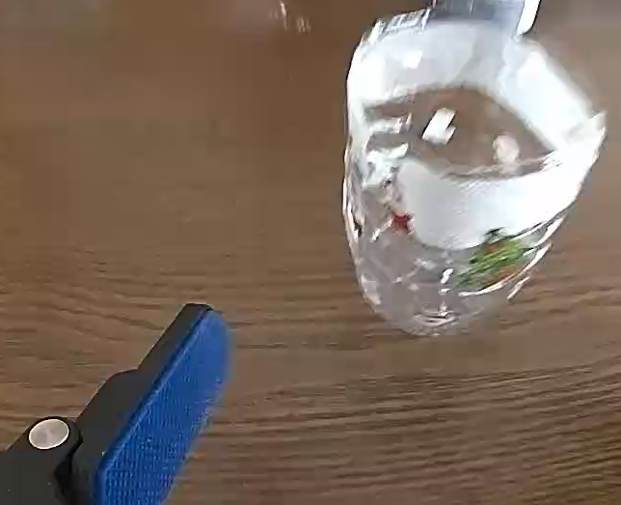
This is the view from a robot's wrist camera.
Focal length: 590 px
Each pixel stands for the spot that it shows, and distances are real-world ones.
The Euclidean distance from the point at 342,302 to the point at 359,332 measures 0.013 m.
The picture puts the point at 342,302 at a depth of 0.215 m.
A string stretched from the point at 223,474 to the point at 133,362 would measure 0.050 m.
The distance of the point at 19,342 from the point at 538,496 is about 0.184 m.
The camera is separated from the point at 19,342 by 0.201 m.
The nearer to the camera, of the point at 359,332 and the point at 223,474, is the point at 223,474.
